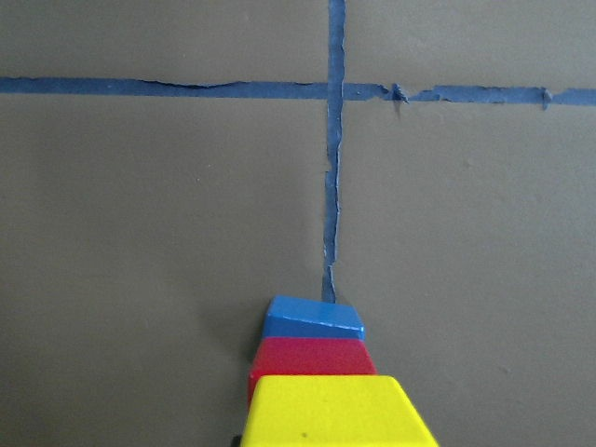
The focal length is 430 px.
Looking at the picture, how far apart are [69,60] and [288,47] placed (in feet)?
0.43

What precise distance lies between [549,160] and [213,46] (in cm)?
21.2

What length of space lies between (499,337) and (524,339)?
0.01 m

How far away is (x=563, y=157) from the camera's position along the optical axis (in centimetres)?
25.9

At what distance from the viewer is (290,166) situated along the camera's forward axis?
0.26 metres

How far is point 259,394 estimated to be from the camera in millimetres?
141

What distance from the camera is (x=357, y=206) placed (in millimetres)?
260

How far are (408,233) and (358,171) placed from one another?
4.7 centimetres

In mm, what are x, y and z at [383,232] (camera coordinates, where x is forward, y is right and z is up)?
(261, 51, -4)

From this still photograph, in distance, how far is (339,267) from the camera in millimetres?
262

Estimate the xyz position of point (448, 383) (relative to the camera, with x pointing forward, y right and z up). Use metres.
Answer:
(0.264, 0.091, -0.096)

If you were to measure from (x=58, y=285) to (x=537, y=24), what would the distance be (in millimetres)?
328

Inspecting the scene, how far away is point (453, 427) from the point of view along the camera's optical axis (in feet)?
0.87

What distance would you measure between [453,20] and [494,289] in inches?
6.41

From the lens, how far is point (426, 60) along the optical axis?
0.26 m

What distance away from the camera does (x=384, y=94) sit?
25.8 centimetres

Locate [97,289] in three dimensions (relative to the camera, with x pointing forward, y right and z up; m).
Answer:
(0.262, -0.122, -0.038)

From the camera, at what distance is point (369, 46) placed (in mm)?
257
